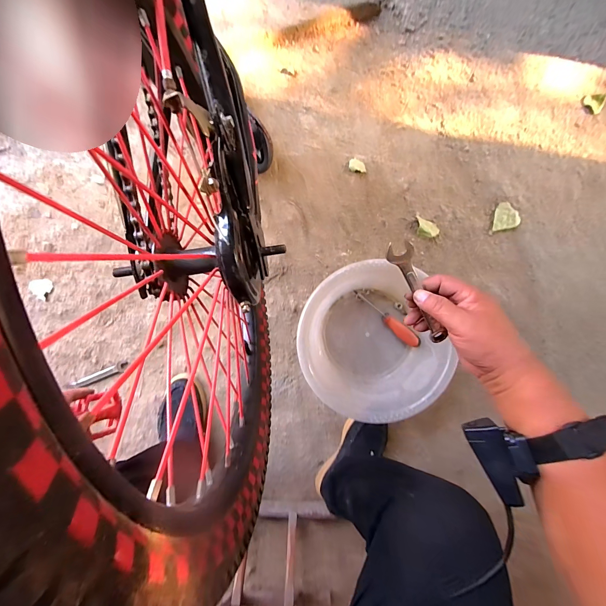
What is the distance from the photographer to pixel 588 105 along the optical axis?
0.729 m

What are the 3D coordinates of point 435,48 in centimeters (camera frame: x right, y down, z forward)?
(31.7, -60.5, 68.6)

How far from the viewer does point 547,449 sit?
25.4 centimetres

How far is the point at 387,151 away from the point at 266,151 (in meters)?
0.298

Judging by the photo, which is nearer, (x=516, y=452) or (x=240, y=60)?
(x=516, y=452)

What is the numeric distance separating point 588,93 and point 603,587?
1.028 m

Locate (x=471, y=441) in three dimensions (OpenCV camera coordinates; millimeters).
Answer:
(162, 133, 280)

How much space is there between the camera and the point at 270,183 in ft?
2.329

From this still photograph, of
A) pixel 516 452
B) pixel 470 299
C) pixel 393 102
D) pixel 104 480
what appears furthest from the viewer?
pixel 393 102

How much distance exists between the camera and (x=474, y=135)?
717 mm

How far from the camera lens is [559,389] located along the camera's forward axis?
0.260 metres

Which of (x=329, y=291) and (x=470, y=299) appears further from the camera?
(x=329, y=291)

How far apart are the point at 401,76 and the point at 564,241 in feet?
1.929

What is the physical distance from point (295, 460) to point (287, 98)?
88.9 cm

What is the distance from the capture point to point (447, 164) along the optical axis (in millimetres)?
732

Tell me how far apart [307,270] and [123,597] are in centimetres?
65.9

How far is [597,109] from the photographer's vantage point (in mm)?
729

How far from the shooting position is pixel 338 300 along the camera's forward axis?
0.722m

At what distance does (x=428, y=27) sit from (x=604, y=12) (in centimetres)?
43.8

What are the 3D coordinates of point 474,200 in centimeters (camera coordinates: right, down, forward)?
(43.7, -26.2, 73.8)

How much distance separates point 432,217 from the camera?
73.2cm

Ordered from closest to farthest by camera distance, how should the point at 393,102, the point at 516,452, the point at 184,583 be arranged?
the point at 184,583 → the point at 516,452 → the point at 393,102

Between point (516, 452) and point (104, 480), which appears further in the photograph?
point (516, 452)
